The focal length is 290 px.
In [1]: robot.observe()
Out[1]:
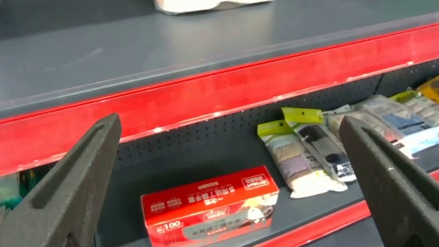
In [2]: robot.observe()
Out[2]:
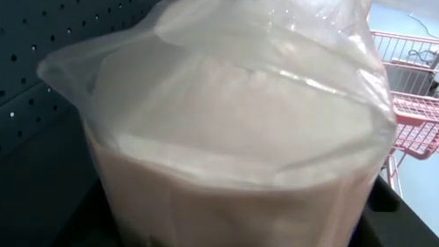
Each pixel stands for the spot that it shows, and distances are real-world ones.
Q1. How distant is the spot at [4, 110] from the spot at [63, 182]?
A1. Approximately 0.088 metres.

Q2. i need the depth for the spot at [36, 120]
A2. Approximately 0.305 metres.

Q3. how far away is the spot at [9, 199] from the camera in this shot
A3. Approximately 0.250 metres.

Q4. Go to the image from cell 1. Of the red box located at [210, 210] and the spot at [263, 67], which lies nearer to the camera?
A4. The spot at [263, 67].

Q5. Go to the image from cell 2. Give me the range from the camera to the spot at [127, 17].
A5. Approximately 0.432 metres.

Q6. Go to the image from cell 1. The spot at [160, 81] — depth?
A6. Approximately 0.241 metres.

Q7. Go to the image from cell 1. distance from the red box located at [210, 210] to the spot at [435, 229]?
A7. Approximately 0.440 metres.

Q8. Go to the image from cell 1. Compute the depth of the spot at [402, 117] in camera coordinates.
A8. Approximately 0.788 metres.

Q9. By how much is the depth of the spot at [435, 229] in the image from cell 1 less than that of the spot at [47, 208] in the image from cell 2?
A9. 0.176 metres.

